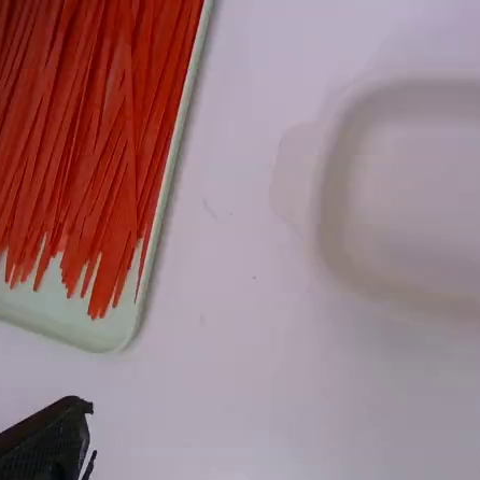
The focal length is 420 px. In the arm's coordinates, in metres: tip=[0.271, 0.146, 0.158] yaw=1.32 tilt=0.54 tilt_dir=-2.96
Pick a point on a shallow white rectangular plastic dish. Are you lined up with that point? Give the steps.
Shallow white rectangular plastic dish: at (45, 312)
Spot straight below the gripper: (361, 323)
Error right in the image ≈ -0.252 m
Error up in the image ≈ 0.005 m
Image right, in the arm's axes = (cos(yaw), sin(yaw)) = (cos(1.32), sin(1.32)) = (0.248, 0.969)
Image up, in the arm's axes = (-sin(yaw), cos(yaw)) = (-0.969, 0.248)
Move = error right × image right + error up × image up = -0.252 × (0.248, 0.969) + 0.005 × (-0.969, 0.248) = (-0.067, -0.243) m
New position = tip + move = (0.271, 0.146) + (-0.067, -0.243) = (0.204, -0.097) m
Length of the move = √((-0.067)² + (-0.243)²) = 0.252 m
Lined up (within 0.02 m)? 0.252 ≥ 0.02, so no
